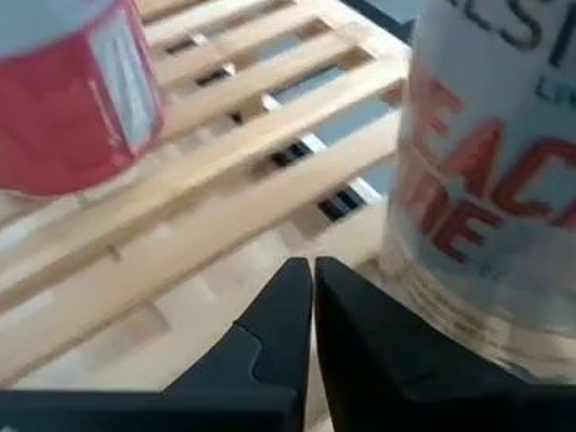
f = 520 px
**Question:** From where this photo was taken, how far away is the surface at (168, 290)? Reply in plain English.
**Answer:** It's about 14.8 centimetres away.

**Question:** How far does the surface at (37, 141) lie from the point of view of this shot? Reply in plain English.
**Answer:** 14.0 centimetres or so.

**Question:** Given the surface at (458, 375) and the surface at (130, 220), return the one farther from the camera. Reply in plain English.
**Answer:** The surface at (130, 220) lies farther out.

